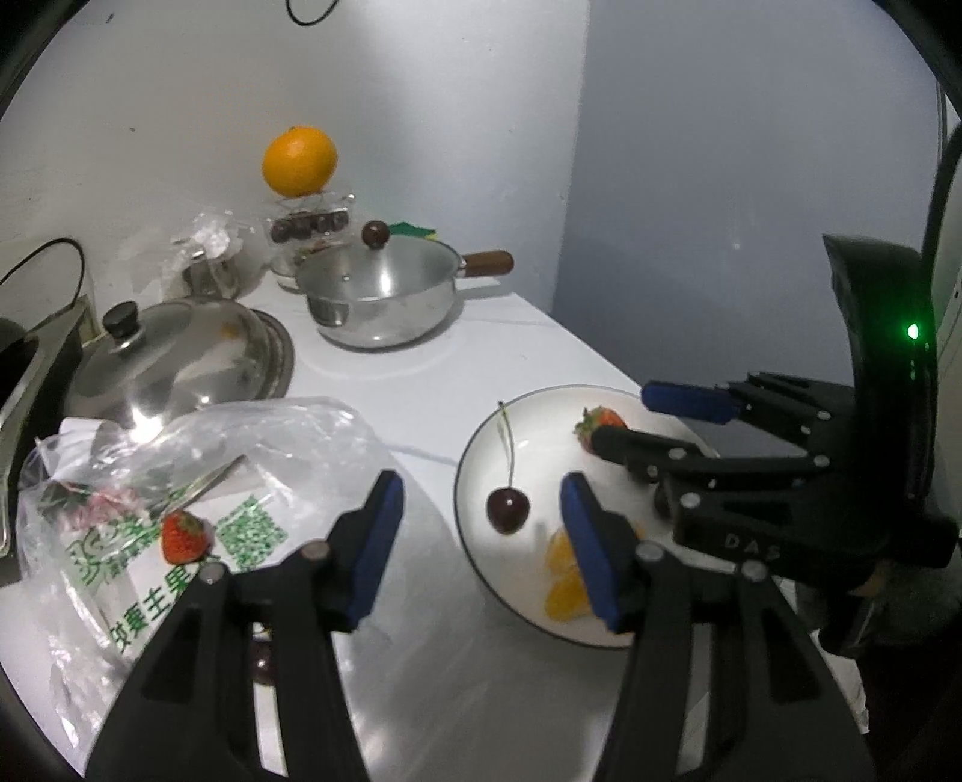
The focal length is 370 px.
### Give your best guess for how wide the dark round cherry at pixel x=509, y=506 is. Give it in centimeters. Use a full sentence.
The dark round cherry at pixel x=509, y=506 has a width of 2.4 centimeters.

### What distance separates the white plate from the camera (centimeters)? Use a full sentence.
As far as I can tell, the white plate is 18.7 centimeters from the camera.

